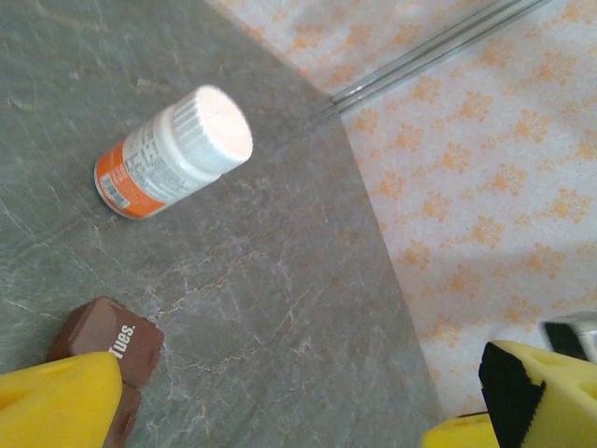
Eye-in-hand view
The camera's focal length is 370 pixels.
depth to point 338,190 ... 53.7 centimetres
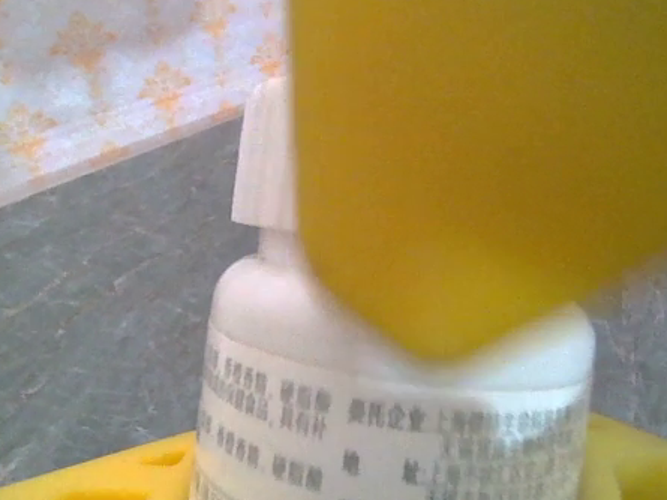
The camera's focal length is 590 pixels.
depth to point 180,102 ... 61.8 centimetres
